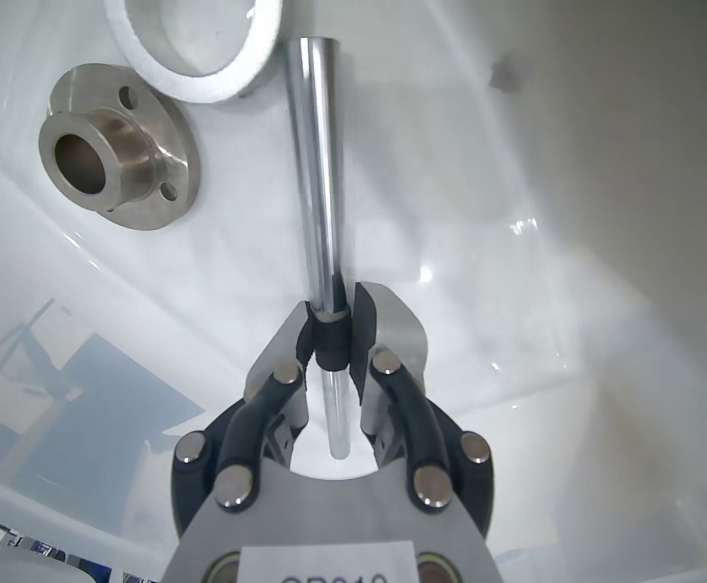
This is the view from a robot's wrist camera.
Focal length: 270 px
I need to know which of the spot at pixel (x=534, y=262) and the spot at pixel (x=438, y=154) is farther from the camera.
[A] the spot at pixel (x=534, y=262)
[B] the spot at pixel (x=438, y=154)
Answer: A
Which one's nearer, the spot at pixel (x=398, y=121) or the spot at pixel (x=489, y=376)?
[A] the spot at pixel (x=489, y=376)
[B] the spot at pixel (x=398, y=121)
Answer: B
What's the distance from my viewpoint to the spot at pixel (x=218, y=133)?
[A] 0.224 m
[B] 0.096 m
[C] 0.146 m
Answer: B
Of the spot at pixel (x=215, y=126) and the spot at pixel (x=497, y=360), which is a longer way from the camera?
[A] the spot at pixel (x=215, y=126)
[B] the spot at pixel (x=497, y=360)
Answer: B
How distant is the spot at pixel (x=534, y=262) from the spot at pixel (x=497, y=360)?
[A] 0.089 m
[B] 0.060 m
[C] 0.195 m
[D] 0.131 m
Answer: B
